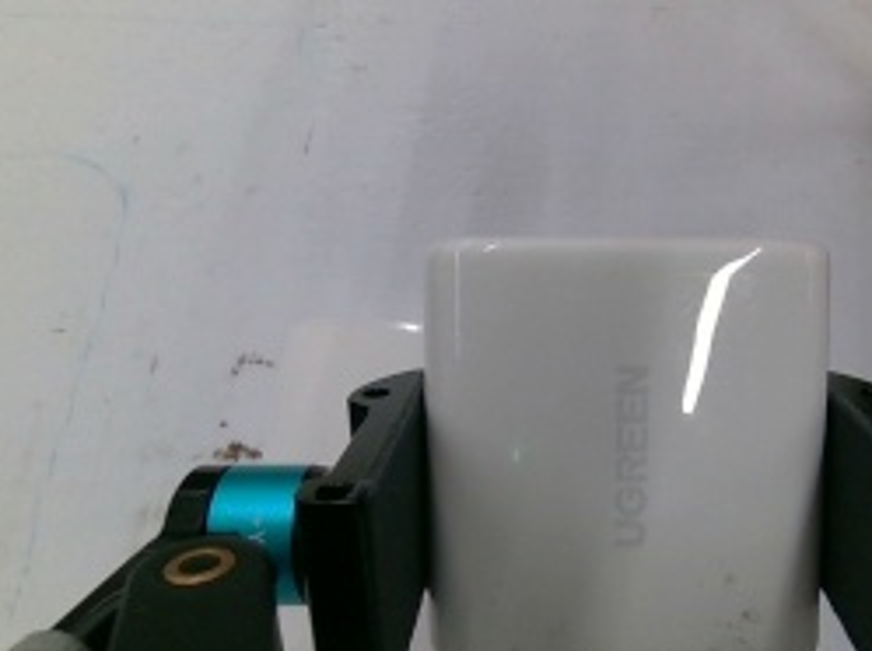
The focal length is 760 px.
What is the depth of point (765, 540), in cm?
8.1
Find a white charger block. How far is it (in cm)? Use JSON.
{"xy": [628, 355], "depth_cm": 7.7}
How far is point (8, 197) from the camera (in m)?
0.291
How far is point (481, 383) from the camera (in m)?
0.079
